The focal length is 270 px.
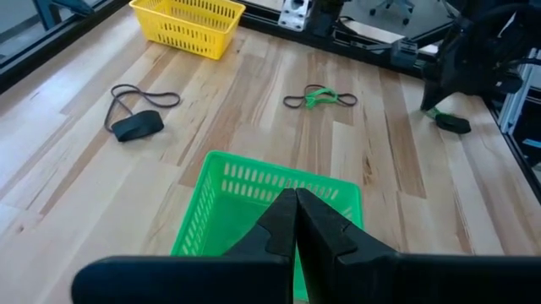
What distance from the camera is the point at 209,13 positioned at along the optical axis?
492 millimetres

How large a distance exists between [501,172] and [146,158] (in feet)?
1.67

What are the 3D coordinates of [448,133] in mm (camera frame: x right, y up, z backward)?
(296, 36, -456)

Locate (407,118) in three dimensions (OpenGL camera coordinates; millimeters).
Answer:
(227, 60, -458)

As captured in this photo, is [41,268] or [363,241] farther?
[41,268]

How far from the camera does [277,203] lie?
3.53 inches

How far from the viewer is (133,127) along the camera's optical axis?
30.8 cm

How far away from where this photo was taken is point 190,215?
0.713 feet

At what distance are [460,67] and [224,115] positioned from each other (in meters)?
0.33

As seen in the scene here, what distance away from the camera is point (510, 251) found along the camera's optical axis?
0.33 meters

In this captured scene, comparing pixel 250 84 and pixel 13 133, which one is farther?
pixel 250 84

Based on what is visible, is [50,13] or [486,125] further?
[486,125]

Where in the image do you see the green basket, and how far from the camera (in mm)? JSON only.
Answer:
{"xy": [245, 198], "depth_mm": 295}

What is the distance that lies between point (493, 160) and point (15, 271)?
0.61m

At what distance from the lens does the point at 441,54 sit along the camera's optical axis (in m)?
0.39

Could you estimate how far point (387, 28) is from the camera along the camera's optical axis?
280.1 cm

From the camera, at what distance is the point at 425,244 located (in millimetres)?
311

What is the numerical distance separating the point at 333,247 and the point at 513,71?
0.48m
